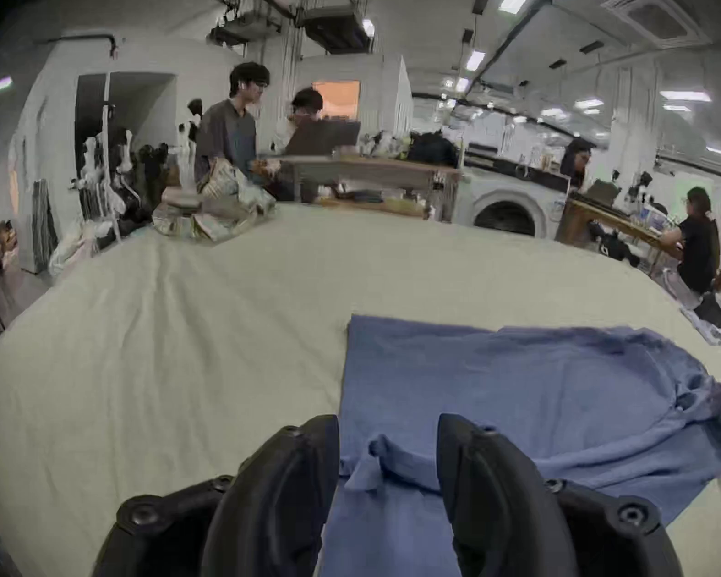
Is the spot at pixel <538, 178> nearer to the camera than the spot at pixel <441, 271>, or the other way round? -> spot at pixel <441, 271>
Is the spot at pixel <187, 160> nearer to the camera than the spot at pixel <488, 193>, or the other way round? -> spot at pixel <488, 193>
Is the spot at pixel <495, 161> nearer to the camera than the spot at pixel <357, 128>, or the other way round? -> spot at pixel <495, 161>
